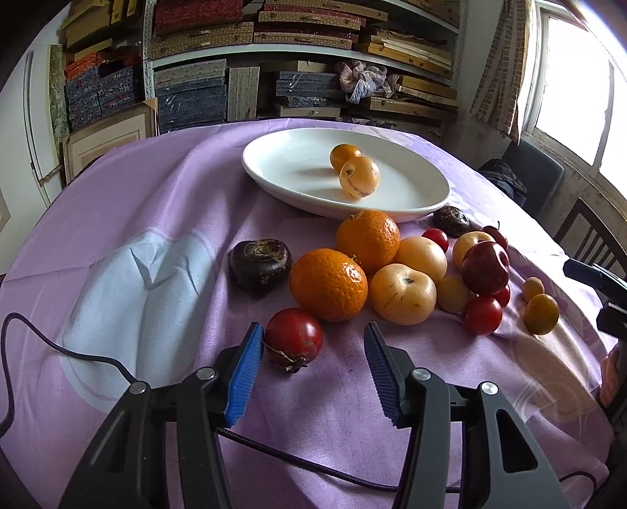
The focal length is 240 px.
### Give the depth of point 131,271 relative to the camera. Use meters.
Roughly 0.15 m.

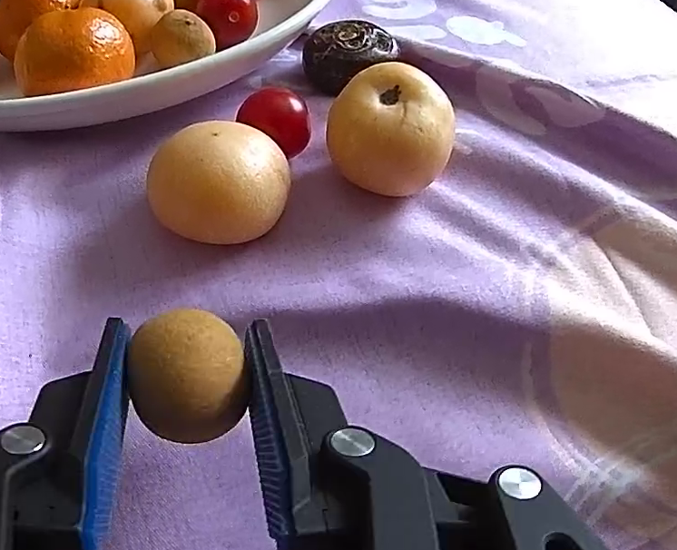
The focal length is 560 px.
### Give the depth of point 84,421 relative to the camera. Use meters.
Roughly 0.08 m.

